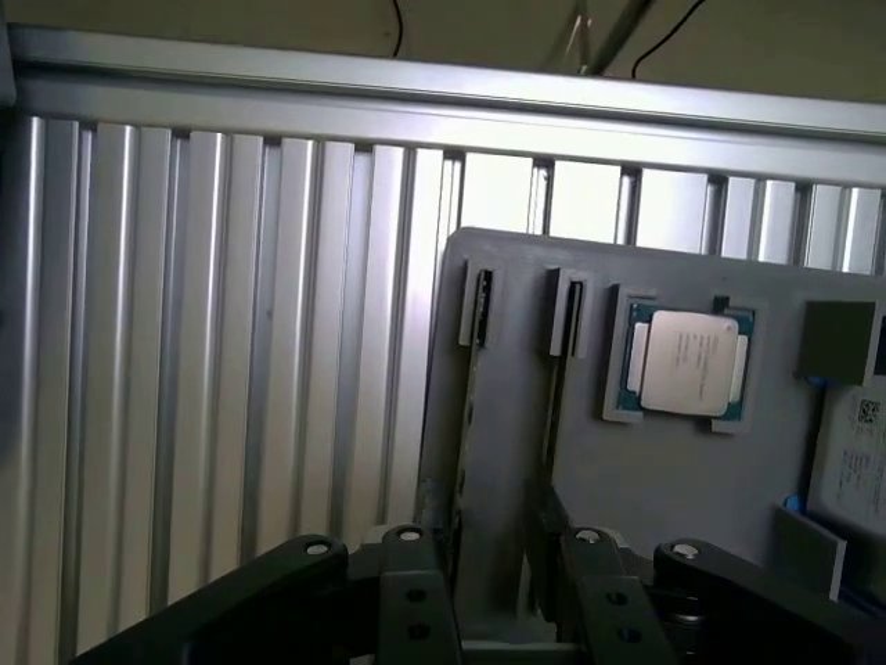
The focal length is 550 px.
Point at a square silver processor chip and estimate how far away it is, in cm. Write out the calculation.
Pixel: (690, 349)
Endpoints: (683, 414), (696, 313)
Span in the image = √((696 - 683)² + (414 - 313)²) = 102 px
True span ≈ 4.2 cm
Distance = focal length · true span / span in the image = 550 · 4.2 / 102 = 22.6 cm
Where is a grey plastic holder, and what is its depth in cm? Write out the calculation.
Pixel: (659, 478)
Endpoints: (425, 428), (806, 472)
Span in the image = √((806 - 425)² + (472 - 428)²) = 384 px
True span ≈ 17.3 cm
Distance = focal length · true span / span in the image = 550 · 17.3 / 384 = 24.8 cm
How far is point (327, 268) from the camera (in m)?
0.243
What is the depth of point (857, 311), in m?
0.209
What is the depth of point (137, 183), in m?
0.238
